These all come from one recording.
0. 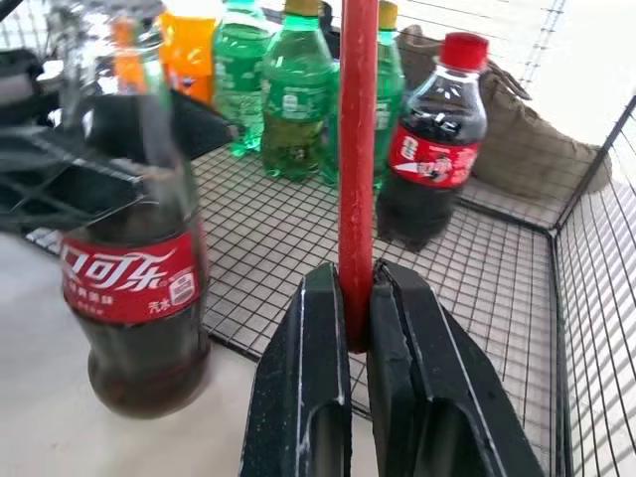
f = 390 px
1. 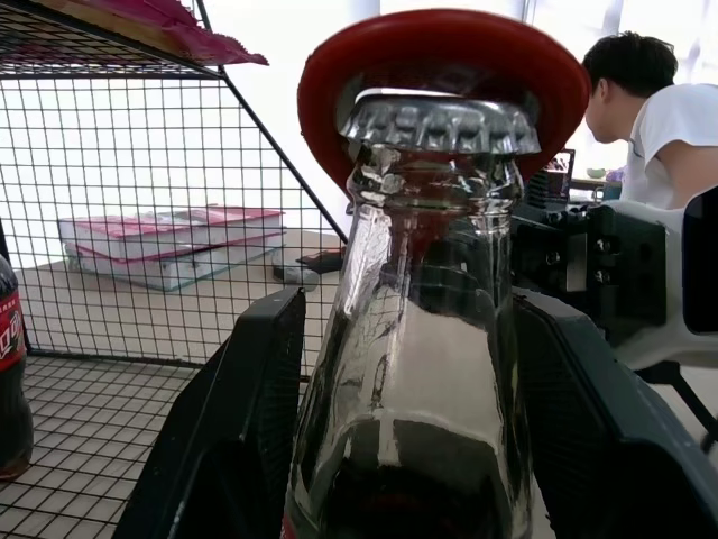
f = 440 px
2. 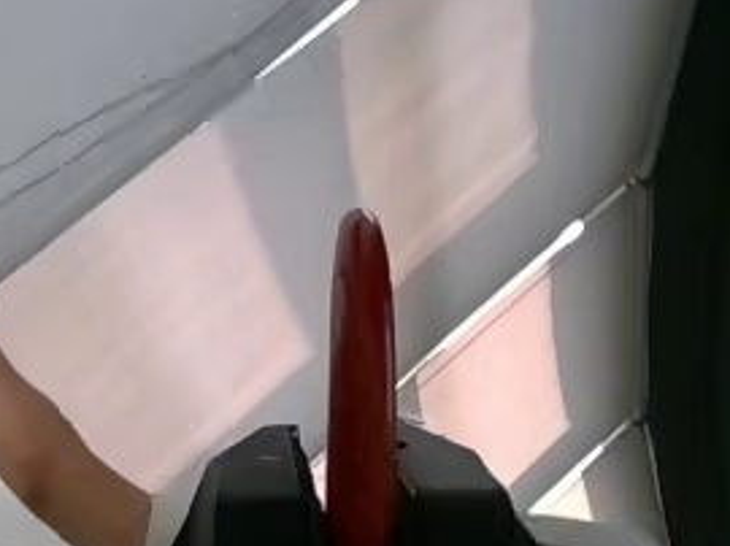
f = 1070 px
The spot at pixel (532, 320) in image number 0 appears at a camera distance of 270 mm.
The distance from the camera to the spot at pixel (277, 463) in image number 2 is 78 mm.
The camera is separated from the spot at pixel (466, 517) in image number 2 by 74 mm.
